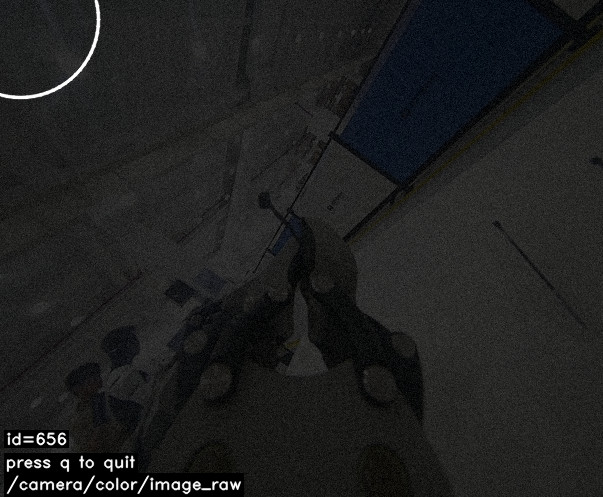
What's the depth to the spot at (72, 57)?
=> It's about 8.2 ft away.
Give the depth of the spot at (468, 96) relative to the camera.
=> I'd say 5.6 ft.
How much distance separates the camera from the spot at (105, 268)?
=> Estimated at 13.5 ft.
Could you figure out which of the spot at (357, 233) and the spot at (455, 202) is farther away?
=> Probably the spot at (357, 233).
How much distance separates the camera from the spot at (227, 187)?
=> About 19.3 ft from the camera.
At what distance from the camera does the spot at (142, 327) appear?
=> 15.7 ft or so.
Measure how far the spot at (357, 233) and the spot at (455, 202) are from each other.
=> It's about 8.2 ft.
